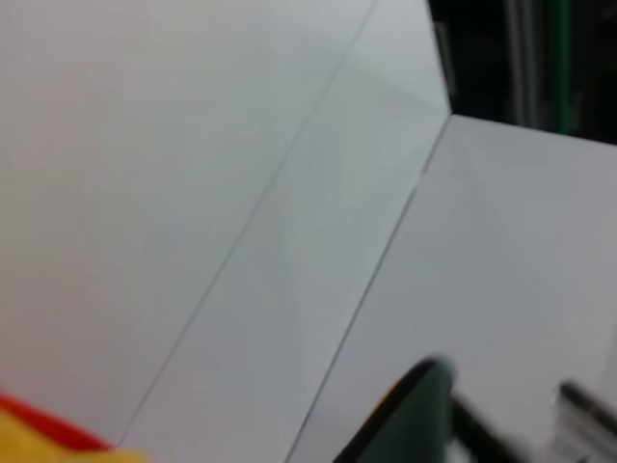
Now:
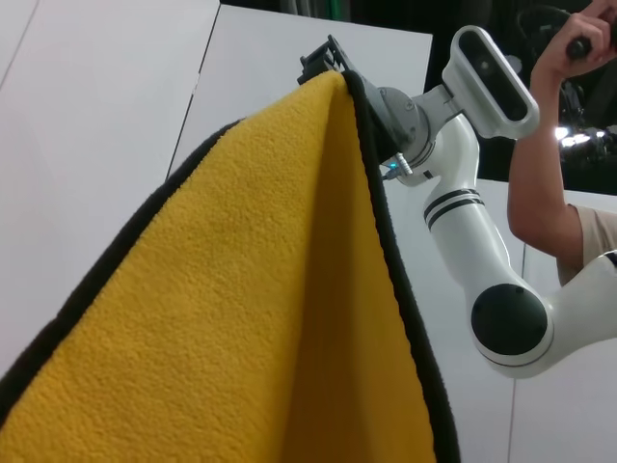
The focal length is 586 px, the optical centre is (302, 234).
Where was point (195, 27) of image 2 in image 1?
[426, 133]
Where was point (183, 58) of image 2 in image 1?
[412, 158]
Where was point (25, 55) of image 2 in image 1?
[296, 154]
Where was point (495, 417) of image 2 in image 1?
out of view
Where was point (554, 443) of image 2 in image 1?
out of view
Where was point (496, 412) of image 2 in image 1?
out of view
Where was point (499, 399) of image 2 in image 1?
out of view
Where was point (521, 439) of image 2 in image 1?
out of view
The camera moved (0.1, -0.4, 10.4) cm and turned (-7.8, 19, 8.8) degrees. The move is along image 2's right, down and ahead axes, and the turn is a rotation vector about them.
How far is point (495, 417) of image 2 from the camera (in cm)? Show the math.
In image 1: out of view, so can't triangulate
Depth ≈ 138.6 cm
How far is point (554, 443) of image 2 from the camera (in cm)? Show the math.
In image 1: out of view, so can't triangulate
Depth ≈ 135.2 cm
